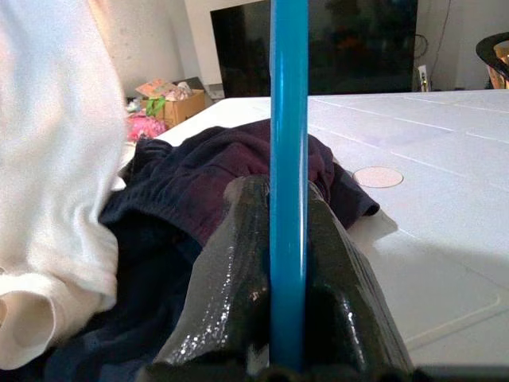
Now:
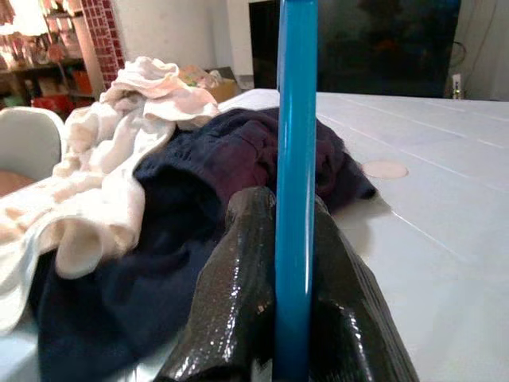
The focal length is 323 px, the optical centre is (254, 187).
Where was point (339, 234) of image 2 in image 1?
on the gripper
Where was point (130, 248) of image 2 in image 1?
[95, 316]
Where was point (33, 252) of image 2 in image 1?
out of view
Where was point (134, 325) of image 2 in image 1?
out of view
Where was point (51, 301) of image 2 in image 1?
out of view
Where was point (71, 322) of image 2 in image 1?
out of view
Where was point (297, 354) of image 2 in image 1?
on the gripper
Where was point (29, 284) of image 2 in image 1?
out of view
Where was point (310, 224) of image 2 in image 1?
on the gripper
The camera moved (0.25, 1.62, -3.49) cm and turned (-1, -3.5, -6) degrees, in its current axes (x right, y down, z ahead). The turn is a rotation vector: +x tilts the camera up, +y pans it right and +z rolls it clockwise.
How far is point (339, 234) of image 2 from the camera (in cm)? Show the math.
Match in image 1: it moves with the camera, so can't triangulate
Depth by eye ~ 7.4 cm
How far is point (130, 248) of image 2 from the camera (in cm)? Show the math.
Match in image 1: (95, 316)
Lens distortion: small
Without the rotation = (95, 316) rotated by (1, 3.5, 6) degrees = (108, 290)
Shift in y = 290 - 248 = 42 px
Pixels from centre = 290 - 187 = 103 px
Depth = (focal length * move down - pixels from centre * move ahead) / shift = (323 * 1.62 - 103 * (-3.49)) / 42 = (523.26 - (-359.47)) / 42 = 882.73 / 42 = 21.0 cm
